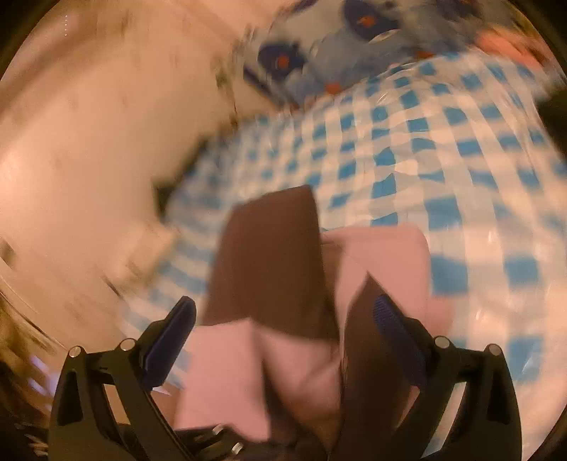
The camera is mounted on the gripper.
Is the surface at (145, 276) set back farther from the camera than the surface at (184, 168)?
no
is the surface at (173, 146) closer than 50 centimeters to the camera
no
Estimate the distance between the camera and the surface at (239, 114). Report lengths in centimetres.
120.1 centimeters
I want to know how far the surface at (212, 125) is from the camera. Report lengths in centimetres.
121.6 centimeters
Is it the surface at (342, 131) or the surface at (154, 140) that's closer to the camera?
the surface at (342, 131)
